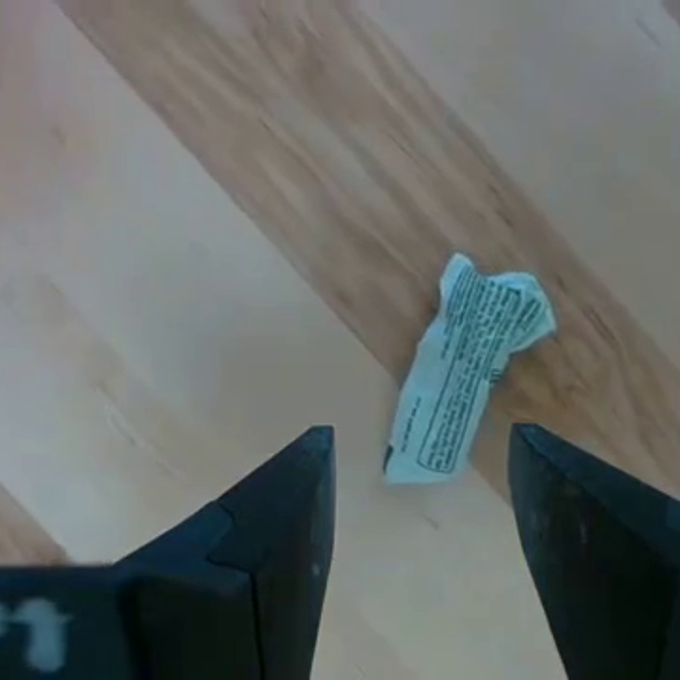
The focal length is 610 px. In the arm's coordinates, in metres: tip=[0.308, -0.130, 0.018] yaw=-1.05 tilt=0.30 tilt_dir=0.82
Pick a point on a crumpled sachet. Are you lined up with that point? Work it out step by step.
Crumpled sachet: pixel (467, 369)
Where the gripper would land: (429, 433)
Error right in the picture ≈ 0.007 m
Error up in the picture ≈ 0.013 m
Picture right, in the arm's axes = (cos(yaw), sin(yaw)) = (cos(-1.05), sin(-1.05)) = (0.498, -0.867)
Picture up, in the arm's axes = (-sin(yaw), cos(yaw)) = (0.867, 0.498)
Move = error right × picture right + error up × picture up = 0.007 × (0.498, -0.867) + 0.013 × (0.867, 0.498) = (0.015, 0.000) m
Target = tip + move = (0.308, -0.130) + (0.015, 0.000) = (0.323, -0.130) m
Distance to move = √(0.015² + 0.000²) = 0.015 m
Lined up (within 0.02 m)? 0.015 < 0.02, so yes
